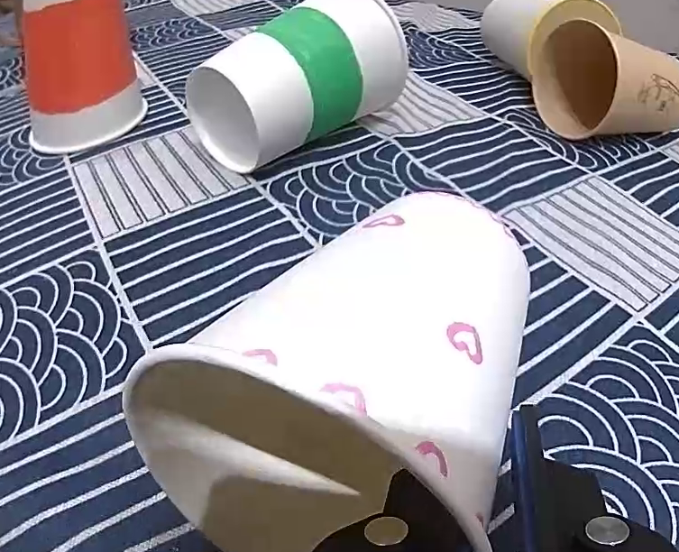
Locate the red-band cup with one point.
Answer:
[78,56]

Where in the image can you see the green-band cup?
[304, 74]

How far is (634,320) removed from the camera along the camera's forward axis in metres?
0.181

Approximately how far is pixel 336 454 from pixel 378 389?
0.153ft

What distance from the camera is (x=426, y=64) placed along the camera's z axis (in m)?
0.366

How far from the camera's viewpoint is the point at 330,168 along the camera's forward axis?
0.254 m

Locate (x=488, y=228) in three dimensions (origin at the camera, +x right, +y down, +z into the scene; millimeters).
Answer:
(37, -12, 134)

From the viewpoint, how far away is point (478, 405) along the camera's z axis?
90 mm

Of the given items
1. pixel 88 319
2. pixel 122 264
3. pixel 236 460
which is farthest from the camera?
pixel 122 264

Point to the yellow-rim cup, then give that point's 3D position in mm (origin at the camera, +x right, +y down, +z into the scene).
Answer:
(529, 24), at (110, -157, 303)

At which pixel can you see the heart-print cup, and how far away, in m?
[376,354], 0.086 m

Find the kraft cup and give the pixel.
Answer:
(615, 87)

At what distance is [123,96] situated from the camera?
0.276 m

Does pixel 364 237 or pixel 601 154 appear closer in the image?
pixel 364 237

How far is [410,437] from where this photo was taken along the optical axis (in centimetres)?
7.5

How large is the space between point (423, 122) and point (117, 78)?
170mm

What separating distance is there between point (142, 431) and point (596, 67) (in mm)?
299

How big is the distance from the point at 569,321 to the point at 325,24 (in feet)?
0.543

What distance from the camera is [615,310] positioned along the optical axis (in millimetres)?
185

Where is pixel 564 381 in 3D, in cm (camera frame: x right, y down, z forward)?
(6.9, 3.3, 16.2)

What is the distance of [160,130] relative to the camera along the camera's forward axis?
0.935 feet

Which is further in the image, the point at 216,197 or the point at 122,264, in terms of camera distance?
the point at 216,197
